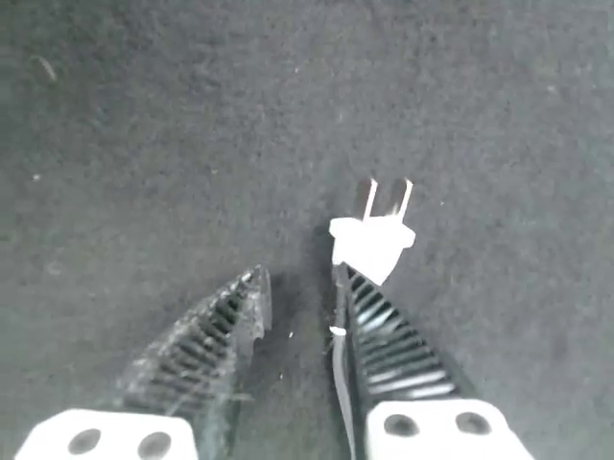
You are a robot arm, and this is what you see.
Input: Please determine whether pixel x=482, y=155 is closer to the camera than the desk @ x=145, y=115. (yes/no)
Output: No.
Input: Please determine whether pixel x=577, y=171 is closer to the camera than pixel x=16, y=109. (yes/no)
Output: No.
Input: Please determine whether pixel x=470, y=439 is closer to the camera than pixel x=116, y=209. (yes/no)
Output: Yes.
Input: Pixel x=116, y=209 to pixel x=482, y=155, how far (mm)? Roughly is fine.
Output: About 110 millimeters.
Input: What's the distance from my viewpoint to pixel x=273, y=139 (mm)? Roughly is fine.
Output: About 122 millimeters.
